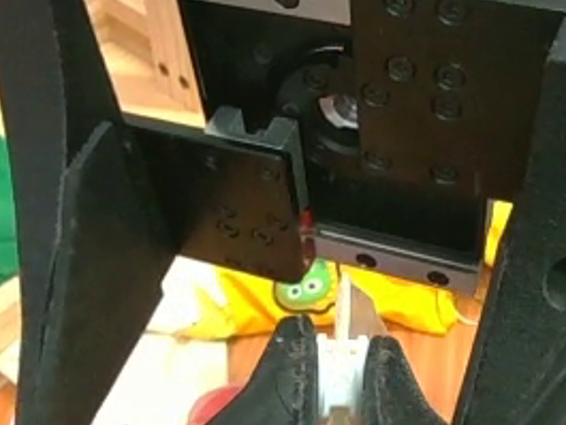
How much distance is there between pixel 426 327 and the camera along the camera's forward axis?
1.605ft

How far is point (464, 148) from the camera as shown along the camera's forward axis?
0.168m

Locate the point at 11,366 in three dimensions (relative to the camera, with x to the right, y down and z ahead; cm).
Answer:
(-14.7, 8.4, 46.2)

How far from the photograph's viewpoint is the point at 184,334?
47.9 centimetres

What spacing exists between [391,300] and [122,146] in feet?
1.035

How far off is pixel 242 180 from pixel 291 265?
0.031 meters

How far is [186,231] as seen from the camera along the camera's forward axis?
0.230 m

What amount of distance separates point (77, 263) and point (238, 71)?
57 mm

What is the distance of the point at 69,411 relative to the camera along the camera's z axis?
196 mm

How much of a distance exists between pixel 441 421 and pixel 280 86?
110 mm

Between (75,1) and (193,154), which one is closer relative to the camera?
(75,1)

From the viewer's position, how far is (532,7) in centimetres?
13.8

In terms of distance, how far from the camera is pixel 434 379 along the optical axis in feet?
1.543

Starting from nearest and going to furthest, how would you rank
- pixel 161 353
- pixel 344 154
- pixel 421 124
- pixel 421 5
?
pixel 421 5, pixel 421 124, pixel 344 154, pixel 161 353

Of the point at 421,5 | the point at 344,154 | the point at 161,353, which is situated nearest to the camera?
the point at 421,5

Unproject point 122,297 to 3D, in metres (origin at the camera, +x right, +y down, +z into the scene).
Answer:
(-0.040, 0.022, 0.212)

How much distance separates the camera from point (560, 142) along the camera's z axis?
13.6 cm

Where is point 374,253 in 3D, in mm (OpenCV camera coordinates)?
(24, 11, 214)

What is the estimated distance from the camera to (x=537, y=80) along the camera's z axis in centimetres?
14.9

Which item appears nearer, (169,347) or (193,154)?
(193,154)

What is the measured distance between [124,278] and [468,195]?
0.290 ft

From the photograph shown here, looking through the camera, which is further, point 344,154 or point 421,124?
point 344,154

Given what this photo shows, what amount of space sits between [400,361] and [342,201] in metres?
0.092
